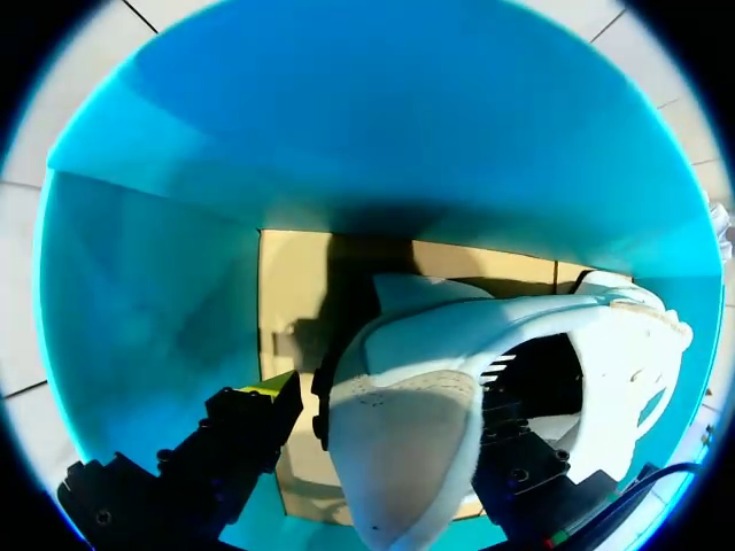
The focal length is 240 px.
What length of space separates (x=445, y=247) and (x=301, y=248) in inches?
3.49

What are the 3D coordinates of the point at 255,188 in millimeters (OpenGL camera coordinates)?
(-33, 28, -65)

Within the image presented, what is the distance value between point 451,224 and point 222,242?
0.355 feet

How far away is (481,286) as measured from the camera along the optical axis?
14.3 cm

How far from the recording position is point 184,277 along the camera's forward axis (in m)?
0.080

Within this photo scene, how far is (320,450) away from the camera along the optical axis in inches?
5.98

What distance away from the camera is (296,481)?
15.4 centimetres

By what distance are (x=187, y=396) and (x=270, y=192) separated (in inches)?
3.61

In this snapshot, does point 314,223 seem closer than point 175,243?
No

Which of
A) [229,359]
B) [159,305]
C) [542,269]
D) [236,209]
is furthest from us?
[542,269]

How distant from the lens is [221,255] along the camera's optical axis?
10.6cm

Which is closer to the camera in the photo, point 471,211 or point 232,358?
point 471,211

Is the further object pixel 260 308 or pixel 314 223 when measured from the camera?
pixel 260 308

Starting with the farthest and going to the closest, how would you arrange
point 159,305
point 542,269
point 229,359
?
point 542,269 > point 229,359 > point 159,305

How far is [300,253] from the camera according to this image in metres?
0.146

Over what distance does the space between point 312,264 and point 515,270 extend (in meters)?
0.134

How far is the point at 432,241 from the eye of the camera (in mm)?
142

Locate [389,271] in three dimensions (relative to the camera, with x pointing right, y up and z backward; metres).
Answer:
(0.015, 0.006, -0.144)

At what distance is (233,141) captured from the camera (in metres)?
0.035

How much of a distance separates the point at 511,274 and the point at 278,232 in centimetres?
15.6

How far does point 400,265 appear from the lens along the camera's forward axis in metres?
0.144

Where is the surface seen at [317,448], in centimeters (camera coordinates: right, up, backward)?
(-3.6, -12.8, -15.2)

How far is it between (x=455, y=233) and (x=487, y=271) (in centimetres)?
5.2
